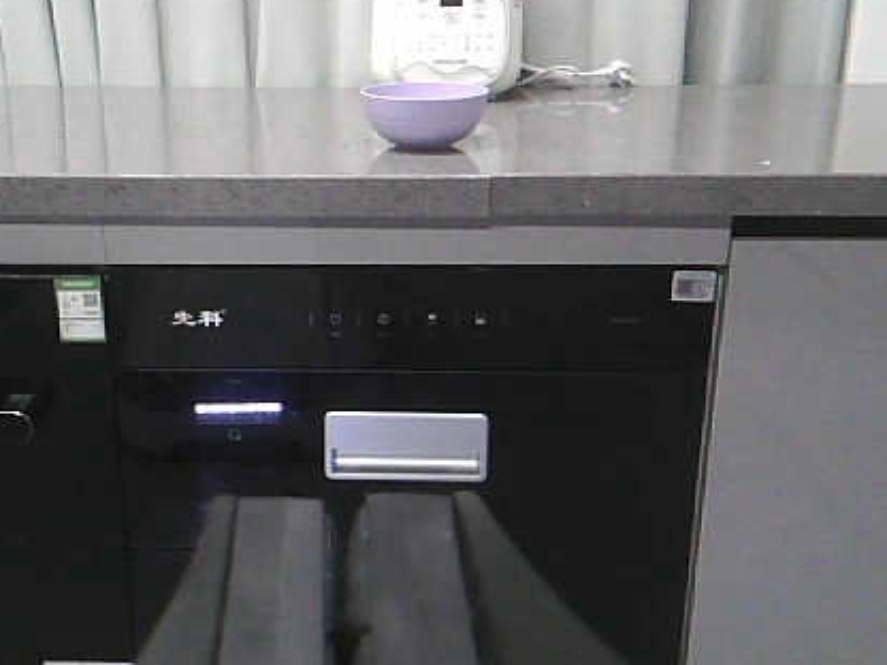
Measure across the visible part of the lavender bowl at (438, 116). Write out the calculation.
Real span ≈ 11.4 cm
Edge pixels: (367, 116), (480, 116)
Span in pixels = 480 - 367 = 113 px
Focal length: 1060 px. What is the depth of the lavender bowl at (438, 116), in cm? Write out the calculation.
Depth = focal length * real span / span in pixels = 1060 * 11.4 / 113 = 106.9 cm
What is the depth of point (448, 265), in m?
1.015
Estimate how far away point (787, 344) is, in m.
1.029
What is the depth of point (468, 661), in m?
0.085
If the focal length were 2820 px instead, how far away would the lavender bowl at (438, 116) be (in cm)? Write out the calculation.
Depth = focal length * real span / span in pixels = 2820 * 11.4 / 113 = 284.5 cm
